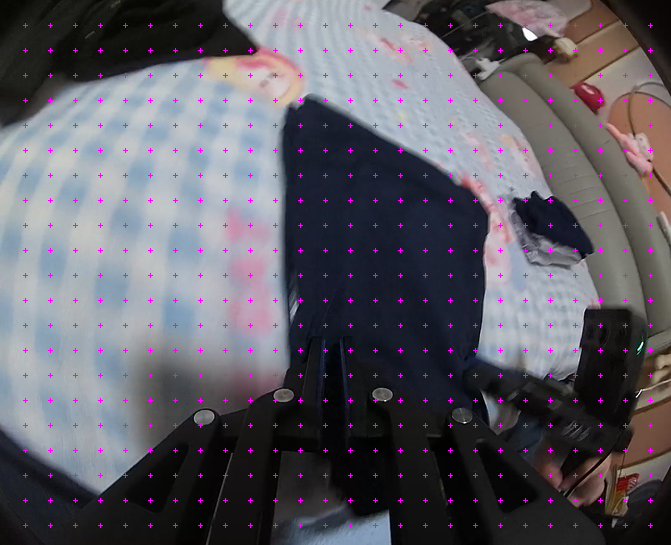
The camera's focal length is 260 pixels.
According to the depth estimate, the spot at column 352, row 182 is 0.16 metres from the camera.
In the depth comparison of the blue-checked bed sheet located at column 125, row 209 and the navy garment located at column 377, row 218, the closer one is the blue-checked bed sheet.
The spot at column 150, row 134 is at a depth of 0.11 metres.
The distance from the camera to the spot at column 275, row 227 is 0.14 metres.
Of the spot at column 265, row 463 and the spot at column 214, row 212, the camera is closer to the spot at column 265, row 463.
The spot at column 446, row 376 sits 0.15 metres from the camera.
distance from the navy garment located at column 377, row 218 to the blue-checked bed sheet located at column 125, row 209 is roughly 0.15 metres
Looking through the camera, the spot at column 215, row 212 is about 0.12 metres away.
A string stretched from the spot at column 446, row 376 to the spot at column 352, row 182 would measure 0.14 metres.
